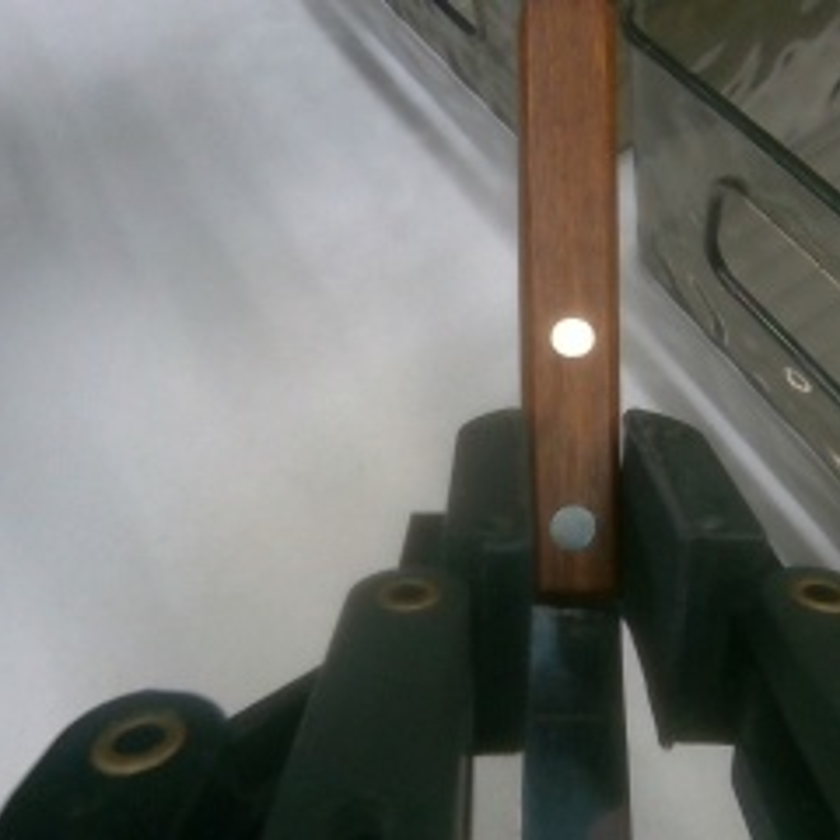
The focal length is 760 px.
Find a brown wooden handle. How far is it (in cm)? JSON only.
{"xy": [565, 40], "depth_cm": 9.6}
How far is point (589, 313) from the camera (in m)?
0.09
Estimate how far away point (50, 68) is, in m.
0.29
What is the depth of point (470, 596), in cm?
7.1
